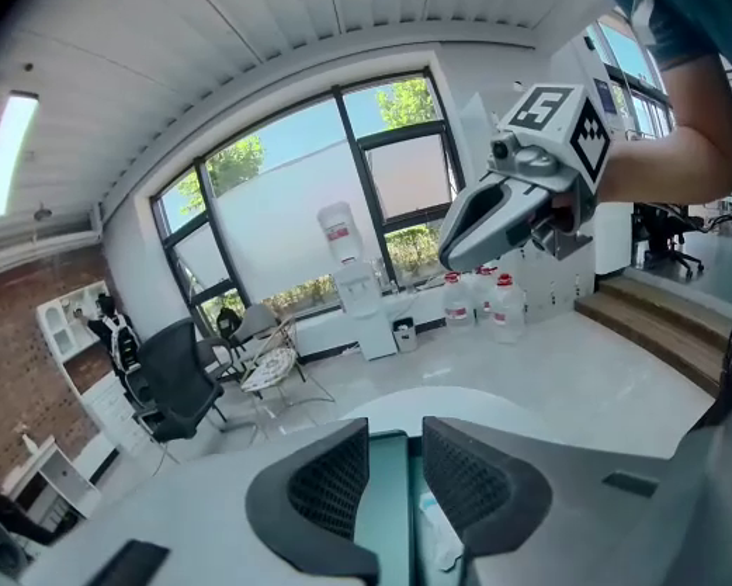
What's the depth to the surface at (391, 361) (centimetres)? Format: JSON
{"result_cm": 190}
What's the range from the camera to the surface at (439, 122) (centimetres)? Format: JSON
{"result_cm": 196}
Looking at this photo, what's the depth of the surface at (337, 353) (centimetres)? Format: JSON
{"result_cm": 235}
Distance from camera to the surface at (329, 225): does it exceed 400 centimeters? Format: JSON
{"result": false}
